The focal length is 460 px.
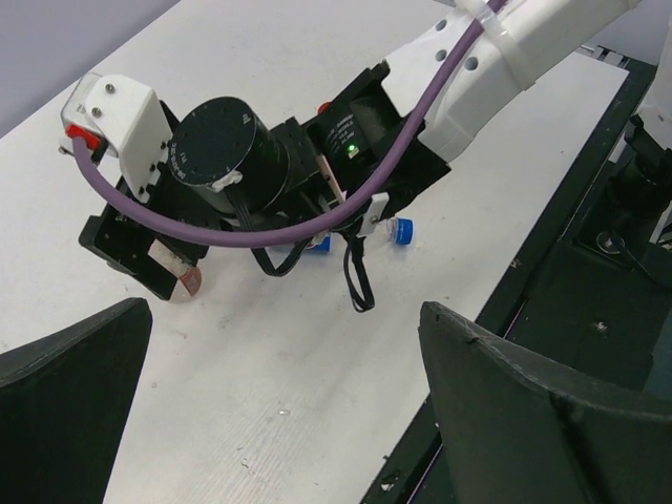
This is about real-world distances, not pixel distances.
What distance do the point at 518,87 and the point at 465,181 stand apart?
33.8 centimetres

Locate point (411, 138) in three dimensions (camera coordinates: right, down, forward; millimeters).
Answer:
(42, -65, 263)

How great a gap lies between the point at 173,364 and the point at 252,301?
111 mm

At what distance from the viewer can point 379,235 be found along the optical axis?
1.807ft

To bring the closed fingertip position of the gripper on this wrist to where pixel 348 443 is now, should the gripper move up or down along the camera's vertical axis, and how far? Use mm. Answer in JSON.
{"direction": "down", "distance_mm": 172}

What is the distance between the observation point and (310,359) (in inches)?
19.25

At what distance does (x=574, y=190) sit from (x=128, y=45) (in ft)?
2.352

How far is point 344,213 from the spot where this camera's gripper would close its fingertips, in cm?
12.0

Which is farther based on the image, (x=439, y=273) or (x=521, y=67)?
(x=439, y=273)

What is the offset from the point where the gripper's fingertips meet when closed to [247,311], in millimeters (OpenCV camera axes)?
(-85, 49, 366)

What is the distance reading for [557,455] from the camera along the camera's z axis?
7.2 centimetres

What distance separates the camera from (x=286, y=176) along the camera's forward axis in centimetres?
26.5

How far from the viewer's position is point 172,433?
45.1cm

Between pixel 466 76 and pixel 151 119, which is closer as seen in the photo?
pixel 466 76

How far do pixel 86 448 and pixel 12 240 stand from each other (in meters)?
0.587

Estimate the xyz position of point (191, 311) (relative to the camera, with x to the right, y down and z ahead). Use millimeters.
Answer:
(-168, 69, 514)

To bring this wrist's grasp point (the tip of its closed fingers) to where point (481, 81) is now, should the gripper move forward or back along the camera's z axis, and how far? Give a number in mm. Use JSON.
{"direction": "forward", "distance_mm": 107}

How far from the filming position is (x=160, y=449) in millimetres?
443

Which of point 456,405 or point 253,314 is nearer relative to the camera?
point 456,405

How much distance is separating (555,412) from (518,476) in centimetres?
1.9

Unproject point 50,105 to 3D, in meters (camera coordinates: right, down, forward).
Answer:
(-0.444, -0.229, 0.671)

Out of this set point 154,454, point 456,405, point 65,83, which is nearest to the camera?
point 456,405

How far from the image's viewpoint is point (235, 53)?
72.5 centimetres

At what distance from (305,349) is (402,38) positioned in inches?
20.70

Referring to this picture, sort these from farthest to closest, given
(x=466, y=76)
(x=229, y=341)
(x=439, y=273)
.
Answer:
(x=439, y=273)
(x=229, y=341)
(x=466, y=76)

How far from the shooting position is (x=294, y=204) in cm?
27.8

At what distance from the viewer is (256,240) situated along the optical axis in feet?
0.795
